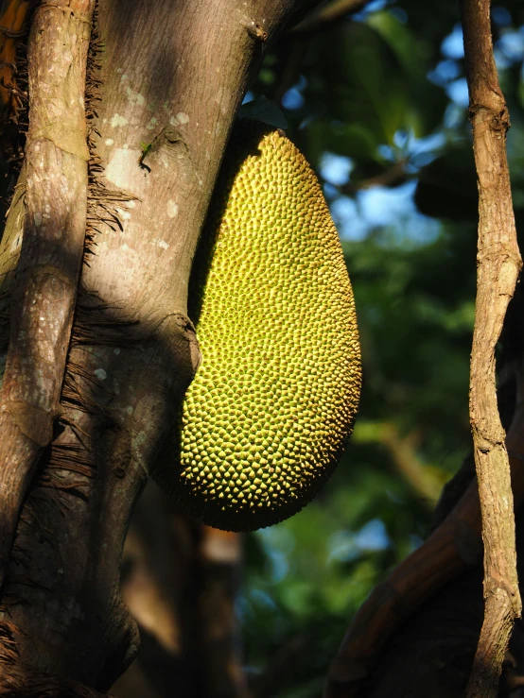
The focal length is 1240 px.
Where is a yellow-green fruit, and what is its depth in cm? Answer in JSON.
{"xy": [269, 343], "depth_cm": 127.9}
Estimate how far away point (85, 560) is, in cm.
97.5
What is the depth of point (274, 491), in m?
1.26
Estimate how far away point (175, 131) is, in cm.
109.7
